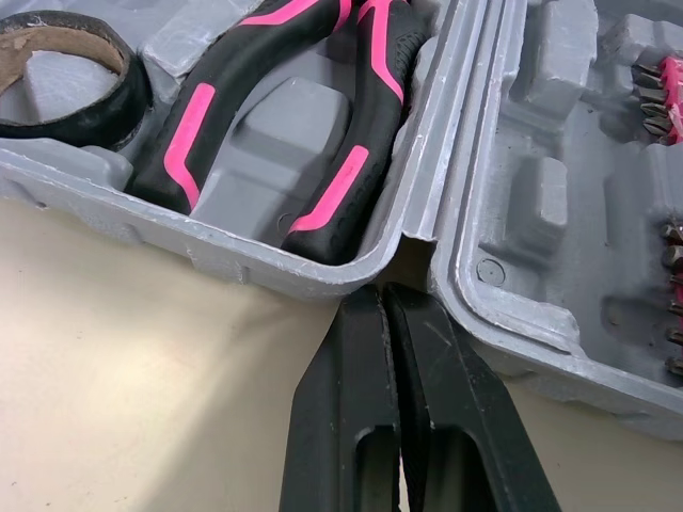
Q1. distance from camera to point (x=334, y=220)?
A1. Approx. 8.6 cm.

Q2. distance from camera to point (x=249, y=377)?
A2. Approx. 9.7 cm.

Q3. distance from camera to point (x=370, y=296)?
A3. Approx. 7.7 cm.

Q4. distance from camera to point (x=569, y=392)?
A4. Approx. 8.5 cm.

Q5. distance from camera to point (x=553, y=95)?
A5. Approx. 13.2 cm.

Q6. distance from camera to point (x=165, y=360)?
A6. Approx. 9.7 cm.

